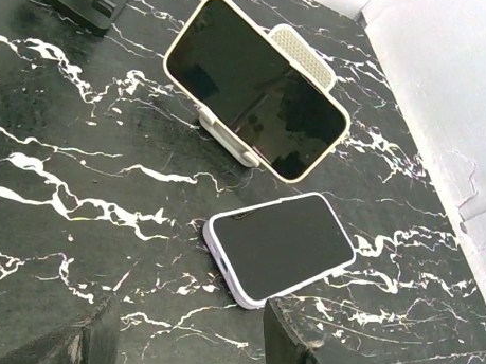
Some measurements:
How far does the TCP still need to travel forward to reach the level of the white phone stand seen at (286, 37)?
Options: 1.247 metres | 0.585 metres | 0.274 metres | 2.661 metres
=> 0.274 metres
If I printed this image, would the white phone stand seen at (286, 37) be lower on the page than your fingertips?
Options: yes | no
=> no
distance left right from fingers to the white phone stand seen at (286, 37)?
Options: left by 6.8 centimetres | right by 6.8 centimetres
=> right by 6.8 centimetres
